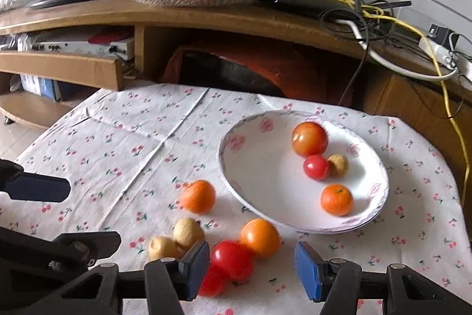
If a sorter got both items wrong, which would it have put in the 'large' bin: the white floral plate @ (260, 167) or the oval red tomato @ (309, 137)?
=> The oval red tomato.
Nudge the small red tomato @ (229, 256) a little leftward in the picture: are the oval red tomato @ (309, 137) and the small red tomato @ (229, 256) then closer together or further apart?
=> Further apart.
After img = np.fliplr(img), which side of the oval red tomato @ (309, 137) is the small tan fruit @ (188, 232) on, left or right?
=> Right.
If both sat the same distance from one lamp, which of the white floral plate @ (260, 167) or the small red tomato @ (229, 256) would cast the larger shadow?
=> The white floral plate.
